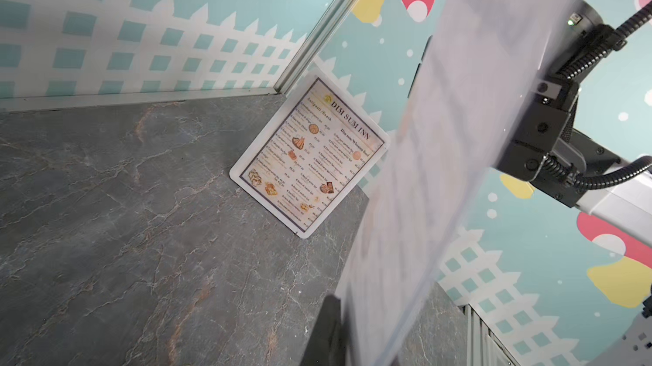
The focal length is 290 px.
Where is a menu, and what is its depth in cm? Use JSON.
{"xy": [323, 145], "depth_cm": 46.3}
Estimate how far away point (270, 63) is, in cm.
72.0
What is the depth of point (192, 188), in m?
0.42
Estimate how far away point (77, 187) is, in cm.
32.0
